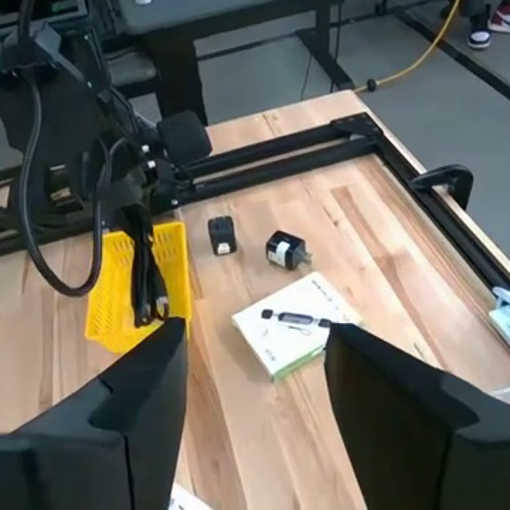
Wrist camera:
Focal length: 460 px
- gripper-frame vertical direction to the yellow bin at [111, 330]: Down
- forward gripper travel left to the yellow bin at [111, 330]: 34 cm
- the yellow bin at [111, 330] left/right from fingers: Left by 13 cm
